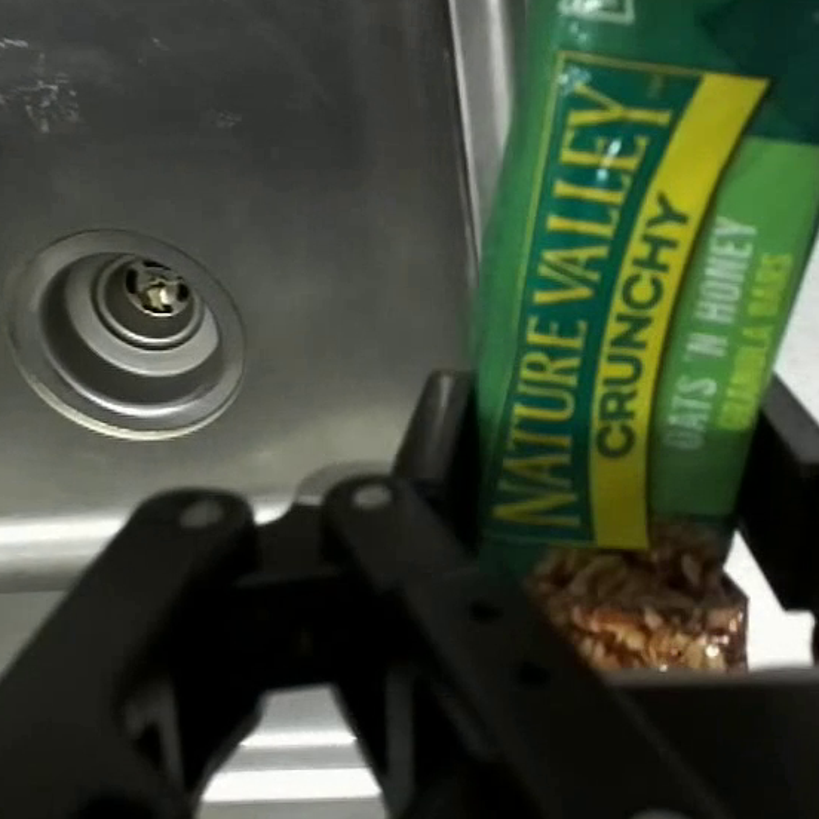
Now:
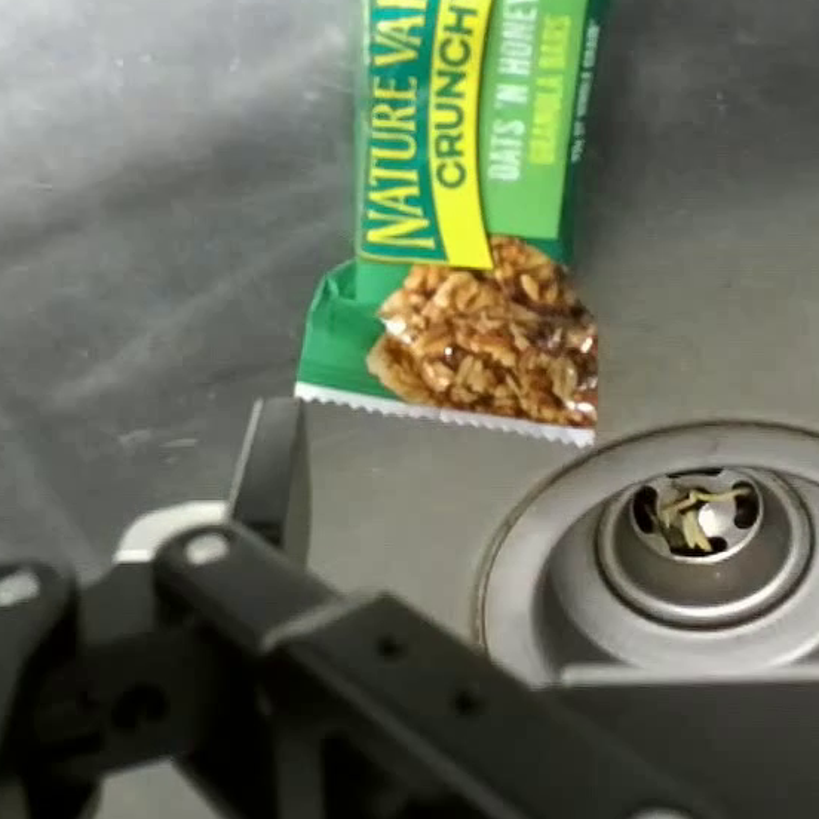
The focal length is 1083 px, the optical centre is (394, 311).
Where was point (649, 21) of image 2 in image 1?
[103, 42]
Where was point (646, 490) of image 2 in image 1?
[125, 268]
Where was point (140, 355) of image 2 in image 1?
out of view
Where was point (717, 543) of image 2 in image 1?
[163, 305]
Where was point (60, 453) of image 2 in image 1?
out of view
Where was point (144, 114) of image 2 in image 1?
out of view
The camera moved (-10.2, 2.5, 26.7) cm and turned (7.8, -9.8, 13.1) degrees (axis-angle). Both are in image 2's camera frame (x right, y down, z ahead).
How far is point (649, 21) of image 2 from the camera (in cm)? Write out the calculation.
Same point in image 1: (103, 42)
Lens distortion: small
Corrected for the turn = (103, 42) rotated by (-7.8, 9.8, -13.1) degrees = (263, 248)
Disparity in x = 263 - 649 = -386 px
Pixels from centre = 263 - 394 = -131 px
Depth = (focal length * move right - pixels from centre * move ahead) / disparity = (1083 * (-10.2) - (-131) * 26.7) / (-386) = (-11046.6 - (-3497.7)) / (-386) = -7548.9 / (-386) = 19.6 cm
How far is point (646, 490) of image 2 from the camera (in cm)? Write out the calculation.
Same point in image 1: (125, 268)
Lens distortion: small
Corrected for the turn = (125, 268) rotated by (-7.8, 9.8, -13.1) degrees = (327, 454)
Disparity in x = 327 - 646 = -319 px
Pixels from centre = 327 - 394 = -67 px
Depth = (focal length * move right - pixels from centre * move ahead) / disparity = (1083 * (-10.2) - (-67) * 26.7) / (-319) = (-11046.6 - (-1788.9)) / (-319) = -9257.7 / (-319) = 29.0 cm
